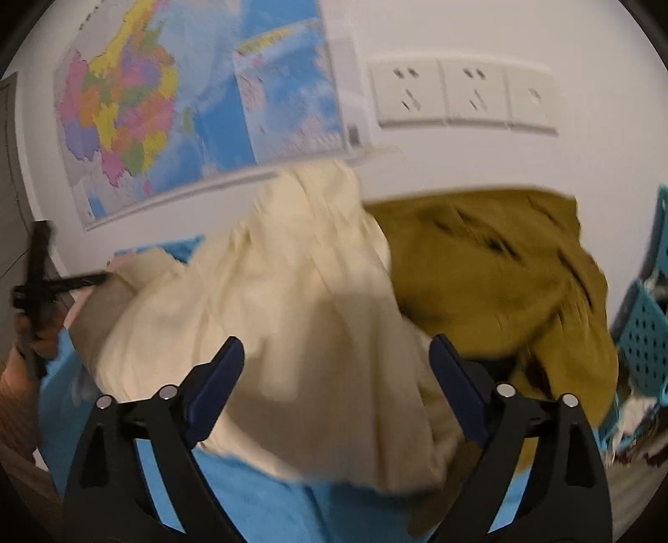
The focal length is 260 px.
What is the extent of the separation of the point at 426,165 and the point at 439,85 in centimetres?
11.2

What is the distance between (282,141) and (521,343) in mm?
359

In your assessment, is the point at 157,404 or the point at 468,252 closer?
the point at 157,404

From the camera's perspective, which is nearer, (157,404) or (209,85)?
(157,404)

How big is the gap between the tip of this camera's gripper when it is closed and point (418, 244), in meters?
0.117

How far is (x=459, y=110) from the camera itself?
0.249m

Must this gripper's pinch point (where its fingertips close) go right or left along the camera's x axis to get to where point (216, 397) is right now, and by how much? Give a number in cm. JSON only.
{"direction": "left", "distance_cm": 4.4}

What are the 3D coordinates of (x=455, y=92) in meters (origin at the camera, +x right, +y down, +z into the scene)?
(0.149, -0.218, 0.236)

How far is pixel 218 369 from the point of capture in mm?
82

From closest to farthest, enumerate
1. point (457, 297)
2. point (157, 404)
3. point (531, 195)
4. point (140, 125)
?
point (157, 404) < point (457, 297) < point (531, 195) < point (140, 125)

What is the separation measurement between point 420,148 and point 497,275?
205 millimetres

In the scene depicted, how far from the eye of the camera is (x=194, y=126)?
326 mm

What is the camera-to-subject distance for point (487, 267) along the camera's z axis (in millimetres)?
173

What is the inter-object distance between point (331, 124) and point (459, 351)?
0.299 metres

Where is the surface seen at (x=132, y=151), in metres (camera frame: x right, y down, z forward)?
(-0.416, -0.243, 0.368)

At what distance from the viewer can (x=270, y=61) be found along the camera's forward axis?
0.252m

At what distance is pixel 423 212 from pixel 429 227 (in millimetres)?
17

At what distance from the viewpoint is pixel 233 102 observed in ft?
0.971

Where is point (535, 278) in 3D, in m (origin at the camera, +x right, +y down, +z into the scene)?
(0.156, 0.007, 0.155)

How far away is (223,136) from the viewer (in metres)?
0.332

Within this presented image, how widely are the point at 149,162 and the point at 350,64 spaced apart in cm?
41.0

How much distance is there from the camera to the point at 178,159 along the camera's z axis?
368mm

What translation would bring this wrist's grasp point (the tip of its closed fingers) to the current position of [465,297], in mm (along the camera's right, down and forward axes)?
(97, -16, 44)

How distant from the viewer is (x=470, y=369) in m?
0.076

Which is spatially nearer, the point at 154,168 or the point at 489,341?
the point at 489,341

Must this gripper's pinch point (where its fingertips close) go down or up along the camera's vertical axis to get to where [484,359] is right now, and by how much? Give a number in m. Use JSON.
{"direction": "down", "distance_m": 0.024}

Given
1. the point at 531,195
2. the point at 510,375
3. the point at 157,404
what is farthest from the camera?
the point at 531,195
